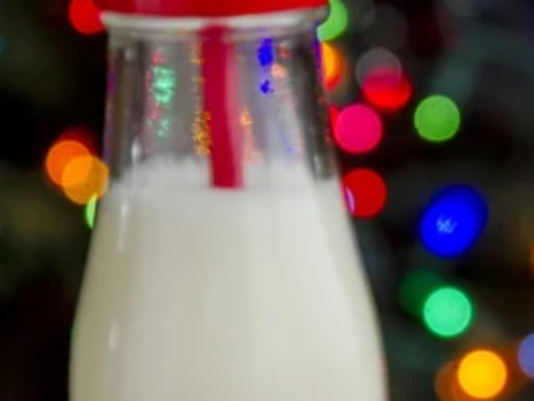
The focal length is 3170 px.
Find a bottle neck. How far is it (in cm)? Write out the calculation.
Position in the image: (217, 104)
Opposite edges: (108, 104), (324, 102)
Apparent size = √((324 − 108)² + (104 − 102)²) = 216 px
Real size ≈ 4.5 cm
Distance = focal length × real size / apparent size = 3170 × 4.5 / 216 = 66.0 cm
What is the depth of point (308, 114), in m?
0.673
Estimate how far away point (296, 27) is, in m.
0.663
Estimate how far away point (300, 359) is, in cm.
66.8
